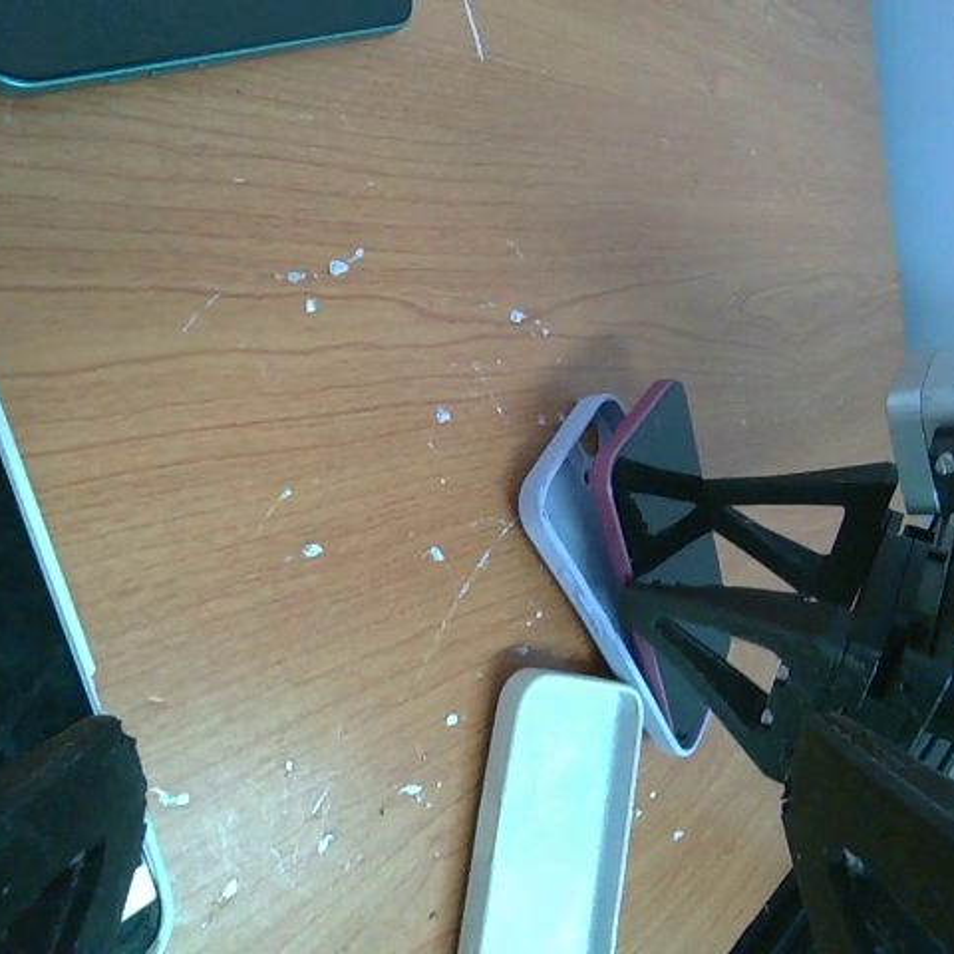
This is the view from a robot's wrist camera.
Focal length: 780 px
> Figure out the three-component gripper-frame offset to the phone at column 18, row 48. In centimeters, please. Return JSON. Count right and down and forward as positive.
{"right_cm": -9.7, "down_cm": -8.6, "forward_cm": 11.7}
